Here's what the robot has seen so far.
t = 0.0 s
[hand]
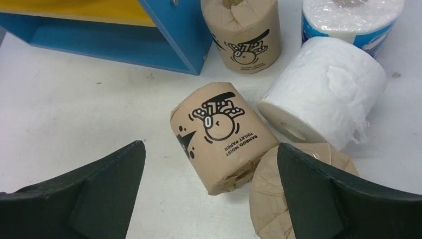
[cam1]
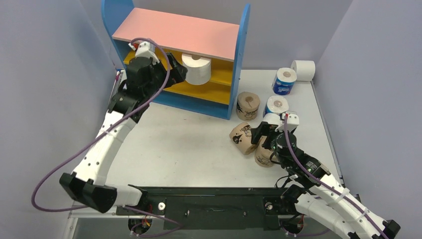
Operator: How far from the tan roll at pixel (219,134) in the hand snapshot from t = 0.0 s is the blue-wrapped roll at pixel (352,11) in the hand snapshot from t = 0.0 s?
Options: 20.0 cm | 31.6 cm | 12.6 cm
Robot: 20.0 cm
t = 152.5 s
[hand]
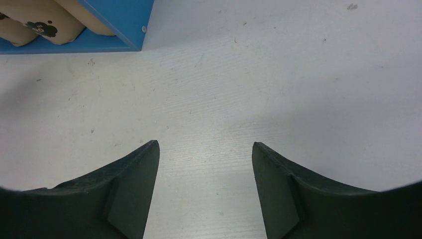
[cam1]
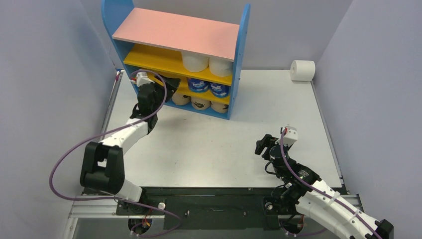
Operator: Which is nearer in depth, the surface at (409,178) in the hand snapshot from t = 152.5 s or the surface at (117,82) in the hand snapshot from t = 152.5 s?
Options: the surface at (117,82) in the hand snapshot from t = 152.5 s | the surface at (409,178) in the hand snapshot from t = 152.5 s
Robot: the surface at (409,178) in the hand snapshot from t = 152.5 s
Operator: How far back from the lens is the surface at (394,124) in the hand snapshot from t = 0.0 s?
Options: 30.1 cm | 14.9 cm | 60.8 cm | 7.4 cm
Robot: 30.1 cm
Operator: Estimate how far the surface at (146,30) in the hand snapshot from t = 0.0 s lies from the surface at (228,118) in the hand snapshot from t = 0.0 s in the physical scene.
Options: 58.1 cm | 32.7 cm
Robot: 32.7 cm
